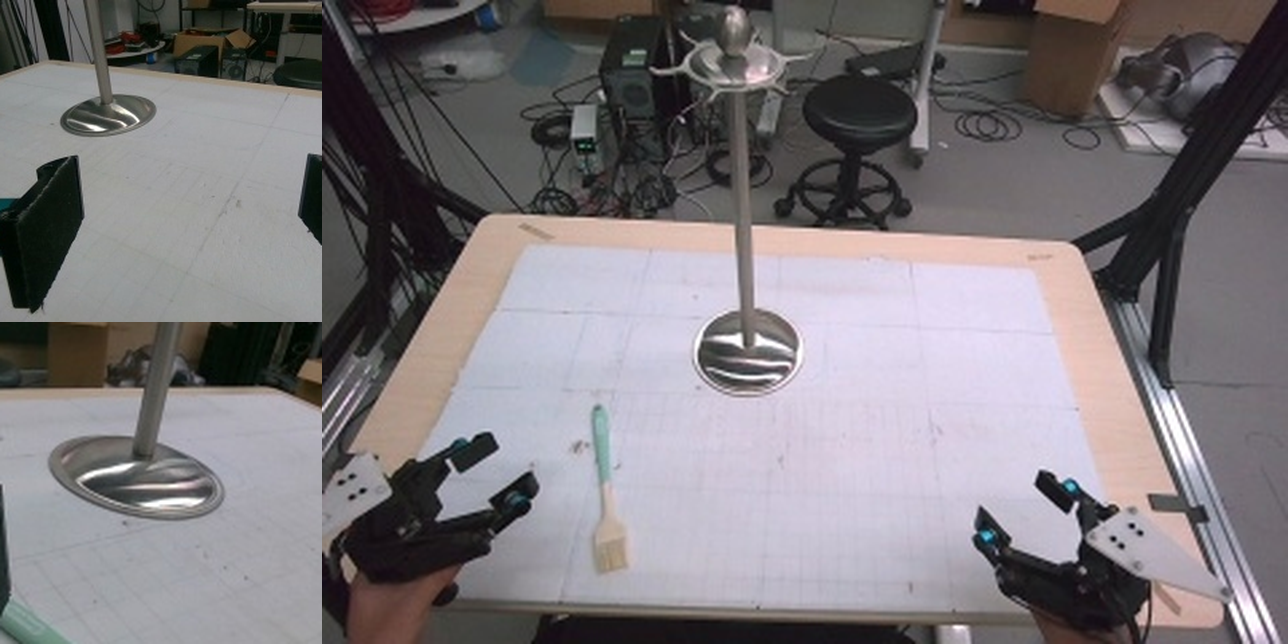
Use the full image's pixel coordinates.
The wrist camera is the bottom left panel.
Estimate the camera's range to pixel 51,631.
About 0.233 meters.

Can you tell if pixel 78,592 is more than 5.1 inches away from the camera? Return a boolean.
True

